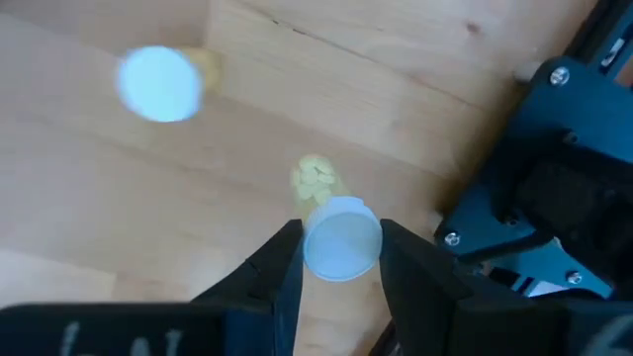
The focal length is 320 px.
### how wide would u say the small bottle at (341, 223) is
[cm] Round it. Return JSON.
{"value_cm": 2}

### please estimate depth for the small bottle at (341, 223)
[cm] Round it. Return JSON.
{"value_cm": 10}

